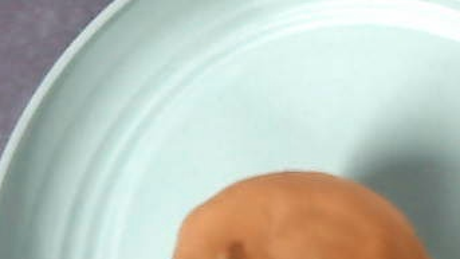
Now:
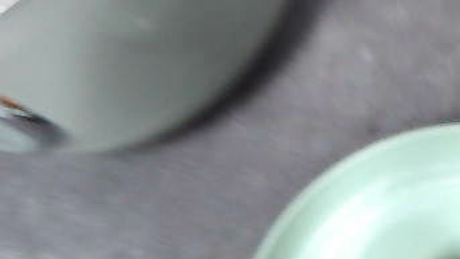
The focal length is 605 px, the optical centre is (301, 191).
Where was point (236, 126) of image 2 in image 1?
out of view
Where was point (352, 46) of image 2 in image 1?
out of view
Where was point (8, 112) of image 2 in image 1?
out of view
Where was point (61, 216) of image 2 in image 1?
out of view
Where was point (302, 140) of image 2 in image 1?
out of view
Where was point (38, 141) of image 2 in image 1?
out of view
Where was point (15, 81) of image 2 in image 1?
out of view
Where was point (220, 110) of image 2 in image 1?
out of view
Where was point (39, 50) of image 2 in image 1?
out of view
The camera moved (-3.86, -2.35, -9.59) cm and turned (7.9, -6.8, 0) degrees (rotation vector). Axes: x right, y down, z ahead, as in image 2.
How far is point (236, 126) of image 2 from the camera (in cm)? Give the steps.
In image 1: out of view, so can't triangulate
Depth ≈ 33.3 cm
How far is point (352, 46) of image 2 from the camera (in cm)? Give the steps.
In image 1: out of view, so can't triangulate
Depth ≈ 31.8 cm
